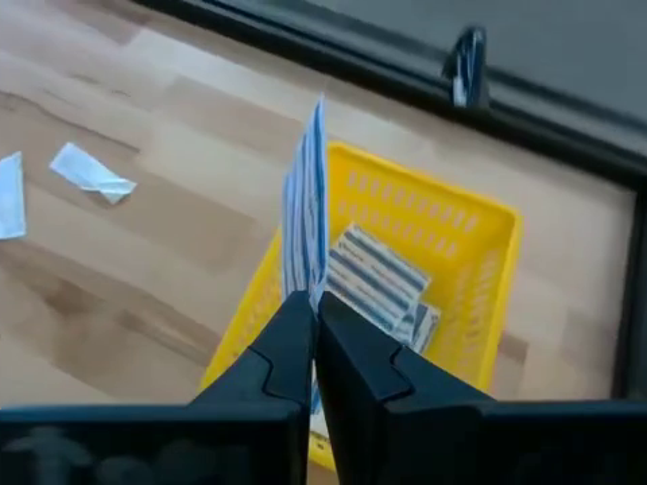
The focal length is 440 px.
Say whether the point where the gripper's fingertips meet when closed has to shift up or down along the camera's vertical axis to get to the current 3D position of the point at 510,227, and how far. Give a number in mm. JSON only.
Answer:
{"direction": "up", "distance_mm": 26}

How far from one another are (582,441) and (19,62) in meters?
0.405

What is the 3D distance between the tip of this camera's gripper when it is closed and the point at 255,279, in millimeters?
97

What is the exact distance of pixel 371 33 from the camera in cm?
36.2

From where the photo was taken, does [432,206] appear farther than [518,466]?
Yes

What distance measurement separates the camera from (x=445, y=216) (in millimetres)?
254

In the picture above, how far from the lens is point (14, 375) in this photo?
0.726ft

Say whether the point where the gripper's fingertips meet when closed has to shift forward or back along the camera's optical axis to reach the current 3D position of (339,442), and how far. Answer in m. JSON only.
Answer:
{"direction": "back", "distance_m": 0.026}

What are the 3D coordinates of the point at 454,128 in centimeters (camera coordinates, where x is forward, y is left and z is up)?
(33.3, -9.5, 8.4)

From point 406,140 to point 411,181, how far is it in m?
0.090

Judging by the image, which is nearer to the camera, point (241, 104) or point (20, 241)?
point (20, 241)

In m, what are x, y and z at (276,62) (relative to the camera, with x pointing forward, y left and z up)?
(0.342, 0.037, 0.141)

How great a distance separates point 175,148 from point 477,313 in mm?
216

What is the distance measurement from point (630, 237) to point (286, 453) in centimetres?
34.2

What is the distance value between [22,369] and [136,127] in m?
0.173

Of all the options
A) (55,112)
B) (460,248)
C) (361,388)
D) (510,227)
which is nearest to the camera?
(361,388)

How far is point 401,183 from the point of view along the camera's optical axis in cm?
24.6

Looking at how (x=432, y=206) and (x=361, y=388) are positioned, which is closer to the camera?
(x=361, y=388)

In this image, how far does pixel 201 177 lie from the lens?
0.949 ft

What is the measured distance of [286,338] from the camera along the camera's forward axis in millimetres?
78

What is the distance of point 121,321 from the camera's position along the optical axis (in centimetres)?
24.2

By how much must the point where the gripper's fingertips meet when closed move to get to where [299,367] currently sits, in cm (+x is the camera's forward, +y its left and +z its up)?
(-4.1, 0.3, -0.1)

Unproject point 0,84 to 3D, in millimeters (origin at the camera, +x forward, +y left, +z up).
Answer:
(302, 240, 118)

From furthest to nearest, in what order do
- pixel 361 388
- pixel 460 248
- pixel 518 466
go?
pixel 460 248, pixel 361 388, pixel 518 466

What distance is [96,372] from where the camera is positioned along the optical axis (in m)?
0.228

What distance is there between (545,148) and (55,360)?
34.4 cm

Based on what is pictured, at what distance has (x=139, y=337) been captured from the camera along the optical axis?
239 mm
